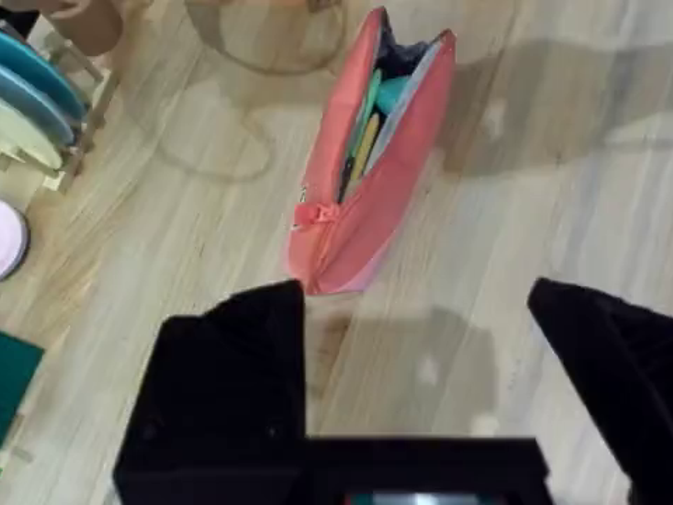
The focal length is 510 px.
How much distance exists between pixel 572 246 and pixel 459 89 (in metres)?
0.172

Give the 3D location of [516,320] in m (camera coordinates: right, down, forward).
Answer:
(0.149, 0.057, 0.435)

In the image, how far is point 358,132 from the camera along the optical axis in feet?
1.333

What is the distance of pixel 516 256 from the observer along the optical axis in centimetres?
44.7

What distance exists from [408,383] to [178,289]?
0.213 metres

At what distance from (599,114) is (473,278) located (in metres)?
0.189

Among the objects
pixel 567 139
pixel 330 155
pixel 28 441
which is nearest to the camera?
pixel 330 155

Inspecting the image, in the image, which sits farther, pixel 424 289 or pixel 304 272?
pixel 424 289

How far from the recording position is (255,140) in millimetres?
472

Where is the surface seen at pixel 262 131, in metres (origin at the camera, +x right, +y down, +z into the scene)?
(-0.069, -0.113, 0.474)

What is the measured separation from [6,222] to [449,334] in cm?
40.6

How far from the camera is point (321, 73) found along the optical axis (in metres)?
0.486

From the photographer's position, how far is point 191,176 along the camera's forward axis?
0.466m

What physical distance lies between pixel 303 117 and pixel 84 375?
0.302 meters

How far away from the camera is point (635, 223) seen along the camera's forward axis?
0.452m

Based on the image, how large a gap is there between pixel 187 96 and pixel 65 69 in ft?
0.427

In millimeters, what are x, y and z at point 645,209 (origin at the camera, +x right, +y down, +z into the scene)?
(262, -36, 454)

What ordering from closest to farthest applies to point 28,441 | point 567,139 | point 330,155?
point 330,155, point 28,441, point 567,139

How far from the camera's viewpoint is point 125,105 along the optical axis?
482 mm

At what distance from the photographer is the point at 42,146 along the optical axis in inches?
16.04

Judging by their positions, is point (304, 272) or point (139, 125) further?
point (139, 125)

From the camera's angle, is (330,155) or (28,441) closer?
(330,155)

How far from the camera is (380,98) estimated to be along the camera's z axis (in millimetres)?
445
